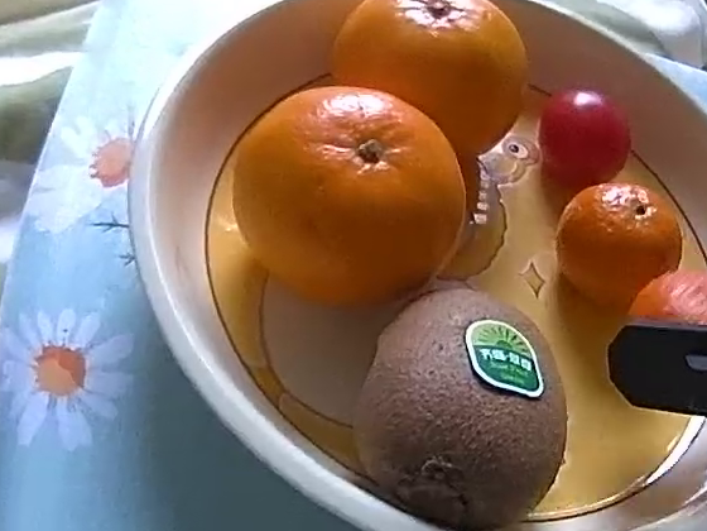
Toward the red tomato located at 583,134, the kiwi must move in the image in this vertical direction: up.
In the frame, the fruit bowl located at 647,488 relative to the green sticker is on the right.
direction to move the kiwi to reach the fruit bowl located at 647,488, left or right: right
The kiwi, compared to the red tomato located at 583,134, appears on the left side in the image.
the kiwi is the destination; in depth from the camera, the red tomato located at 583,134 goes closer
